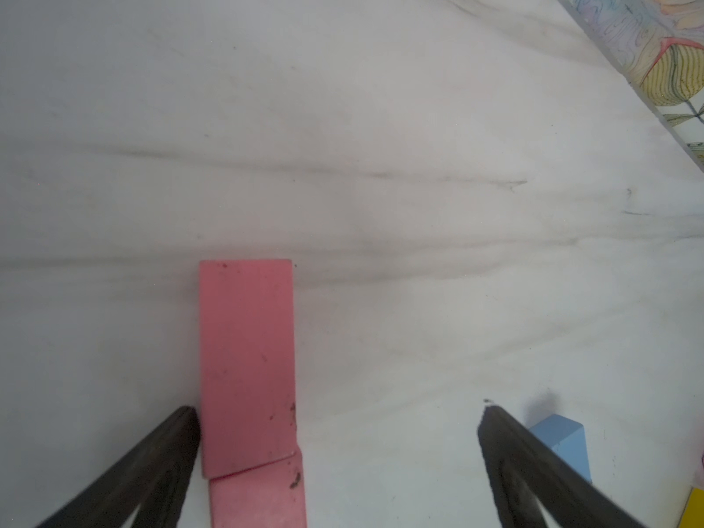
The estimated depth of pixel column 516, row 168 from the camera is 6.7 inches.
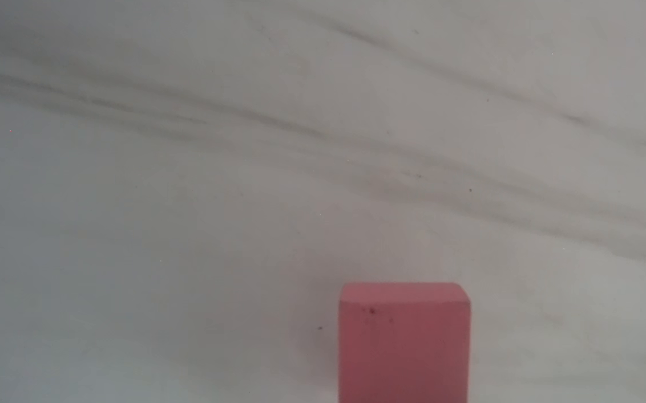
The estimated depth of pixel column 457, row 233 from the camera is 5.0 inches.
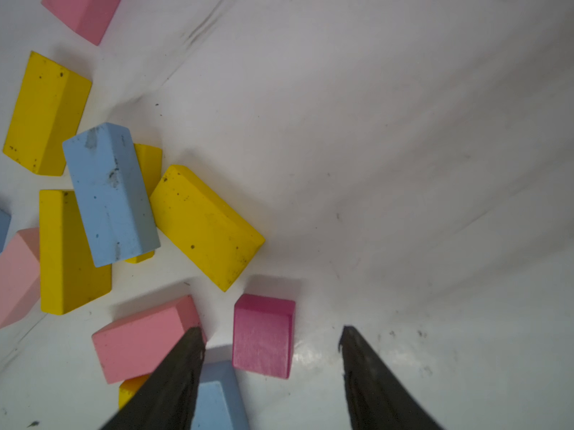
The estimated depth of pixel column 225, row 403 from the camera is 4.9 inches.
